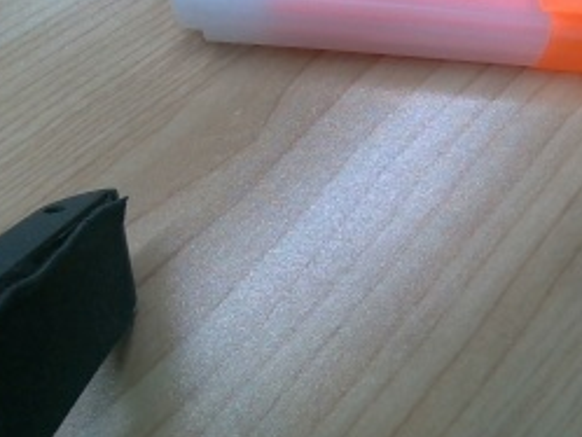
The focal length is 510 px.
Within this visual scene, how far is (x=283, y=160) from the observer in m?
0.11

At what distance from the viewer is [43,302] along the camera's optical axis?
66 millimetres

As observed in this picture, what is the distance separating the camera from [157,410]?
9.0cm

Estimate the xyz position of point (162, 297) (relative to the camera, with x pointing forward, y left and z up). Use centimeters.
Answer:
(9.7, 2.3, -1.5)

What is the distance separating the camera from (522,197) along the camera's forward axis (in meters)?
0.10

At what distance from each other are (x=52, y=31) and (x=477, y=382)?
4.76 inches

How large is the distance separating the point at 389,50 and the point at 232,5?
3.5 centimetres

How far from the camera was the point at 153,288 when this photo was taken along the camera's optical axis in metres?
0.10

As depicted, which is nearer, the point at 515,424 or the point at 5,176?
the point at 515,424

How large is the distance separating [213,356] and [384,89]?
2.61 inches

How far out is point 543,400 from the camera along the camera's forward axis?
84 mm

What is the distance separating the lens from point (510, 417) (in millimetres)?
83

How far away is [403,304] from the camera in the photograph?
9.3cm

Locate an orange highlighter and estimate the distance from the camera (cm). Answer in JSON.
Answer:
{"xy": [454, 8], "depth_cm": 10.2}

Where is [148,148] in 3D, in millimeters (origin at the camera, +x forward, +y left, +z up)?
(110, 30, 15)

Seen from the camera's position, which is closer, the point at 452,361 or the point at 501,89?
the point at 452,361

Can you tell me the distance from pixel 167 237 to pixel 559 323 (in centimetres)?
7.6
